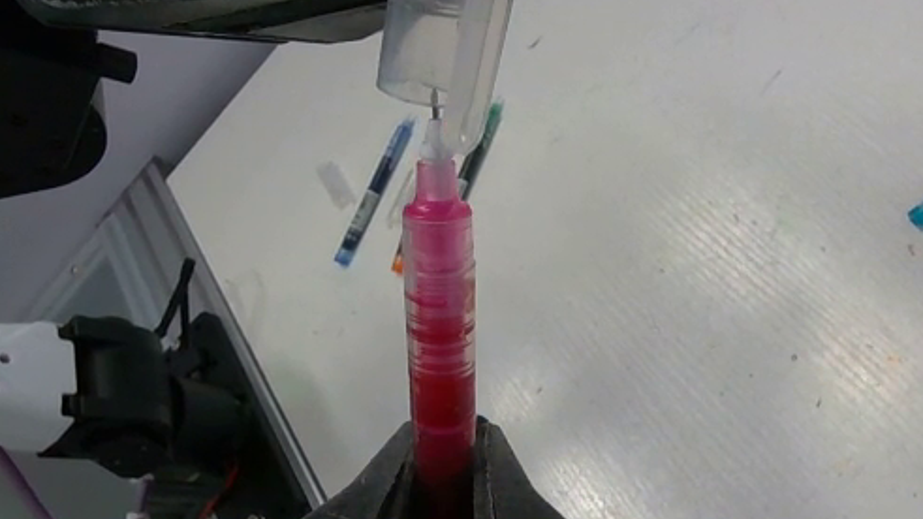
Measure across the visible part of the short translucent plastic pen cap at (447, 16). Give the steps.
Actual size ≈ 1.4 cm
Edge pixels: (387, 3), (507, 30)
Size in the image = √((507 - 387)² + (30 - 3)²) = 123 px
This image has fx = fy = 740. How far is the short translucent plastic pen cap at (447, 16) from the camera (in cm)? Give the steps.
Depth = focal length · actual size / size in the image = 740 · 1.4 / 123 = 8.4 cm
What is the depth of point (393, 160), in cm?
54.4
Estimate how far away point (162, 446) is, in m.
0.460
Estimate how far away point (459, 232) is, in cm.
9.5
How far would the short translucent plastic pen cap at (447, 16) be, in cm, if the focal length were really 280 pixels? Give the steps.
Depth = focal length · actual size / size in the image = 280 · 1.4 / 123 = 3.2 cm
